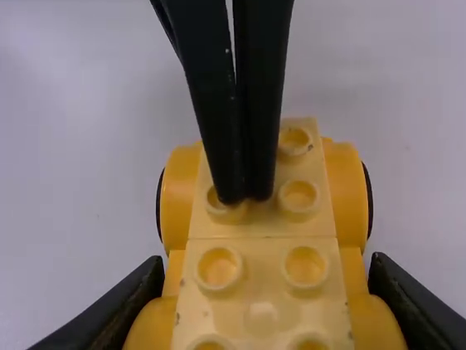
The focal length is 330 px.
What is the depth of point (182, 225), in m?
0.085
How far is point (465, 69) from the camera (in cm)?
16.6
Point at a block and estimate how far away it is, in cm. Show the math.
Location: (257, 294)
Edges: (179, 293), (345, 293)
Size in the image = 345 - 179 = 166 px
Physical size ≈ 3.2 cm
Distance = focal length * physical size / size in the image = 330 * 3.2 / 166 = 6.4 cm
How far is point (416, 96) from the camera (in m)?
0.154
